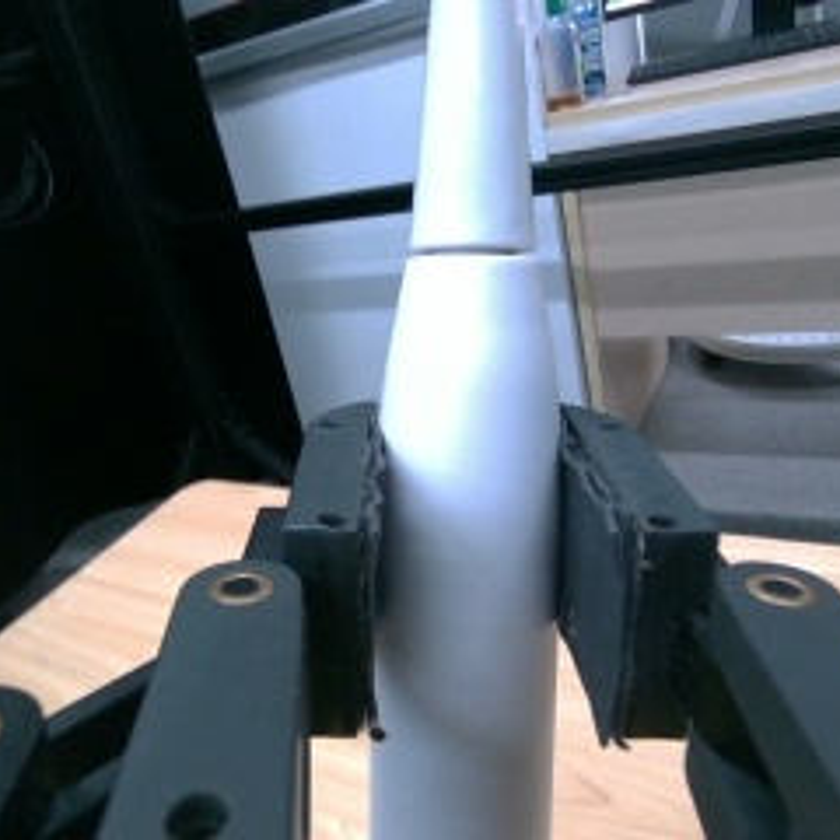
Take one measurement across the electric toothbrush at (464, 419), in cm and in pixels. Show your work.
Physical size ≈ 2.3 cm
Endpoints: (379, 418), (558, 422)
Size in the image = √((558 - 379)² + (422 - 418)²) = 179 px
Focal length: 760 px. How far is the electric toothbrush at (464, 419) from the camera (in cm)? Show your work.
Depth = focal length · physical size / size in the image = 760 · 2.3 / 179 = 9.8 cm
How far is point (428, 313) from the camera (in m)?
0.095
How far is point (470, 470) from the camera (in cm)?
9.2
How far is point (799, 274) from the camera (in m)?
1.177
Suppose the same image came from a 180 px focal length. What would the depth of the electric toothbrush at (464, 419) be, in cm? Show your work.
Depth = focal length · physical size / size in the image = 180 · 2.3 / 179 = 2.3 cm
